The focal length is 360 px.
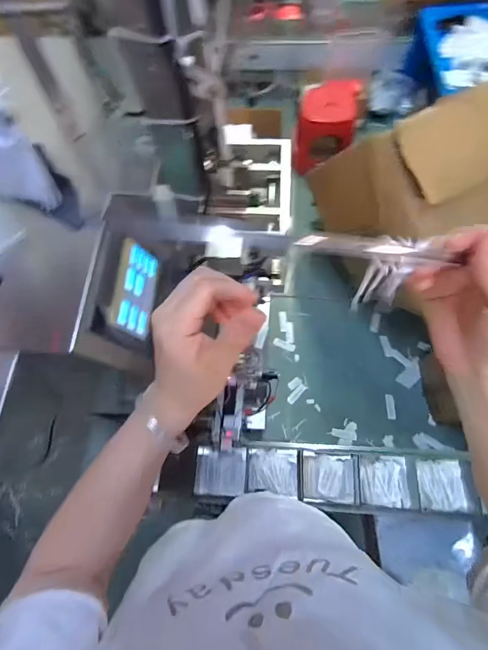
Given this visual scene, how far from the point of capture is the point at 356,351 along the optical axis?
1.460 metres

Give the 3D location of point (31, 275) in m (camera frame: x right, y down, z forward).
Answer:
(-0.393, -0.091, 0.671)

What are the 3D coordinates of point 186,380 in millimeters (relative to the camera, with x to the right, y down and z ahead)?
(-43, 42, 272)

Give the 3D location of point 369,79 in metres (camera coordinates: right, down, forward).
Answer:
(0.642, -1.256, 1.856)

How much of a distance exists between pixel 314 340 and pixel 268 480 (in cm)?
66.7

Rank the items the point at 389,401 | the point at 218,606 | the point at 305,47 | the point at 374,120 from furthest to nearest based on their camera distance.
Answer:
the point at 374,120, the point at 305,47, the point at 389,401, the point at 218,606

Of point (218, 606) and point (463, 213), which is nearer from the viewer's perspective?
point (218, 606)

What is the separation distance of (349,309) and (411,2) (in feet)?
4.639

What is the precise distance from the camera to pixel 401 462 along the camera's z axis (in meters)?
1.041

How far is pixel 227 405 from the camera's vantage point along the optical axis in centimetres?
101.7

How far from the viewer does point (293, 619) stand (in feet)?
0.801

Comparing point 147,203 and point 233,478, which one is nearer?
point 147,203

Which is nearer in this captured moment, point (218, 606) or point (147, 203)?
point (218, 606)

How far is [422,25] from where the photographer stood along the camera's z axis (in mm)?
1499

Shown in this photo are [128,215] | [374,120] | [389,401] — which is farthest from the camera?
[374,120]

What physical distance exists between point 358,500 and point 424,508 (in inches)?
6.99

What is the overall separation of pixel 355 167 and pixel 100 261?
0.789 meters

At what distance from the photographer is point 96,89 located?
630 mm

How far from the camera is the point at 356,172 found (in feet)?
3.346

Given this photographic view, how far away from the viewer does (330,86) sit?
1.722 m

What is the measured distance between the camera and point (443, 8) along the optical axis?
144.7 cm

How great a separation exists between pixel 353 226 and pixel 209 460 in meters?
0.812

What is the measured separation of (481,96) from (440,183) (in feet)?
0.697
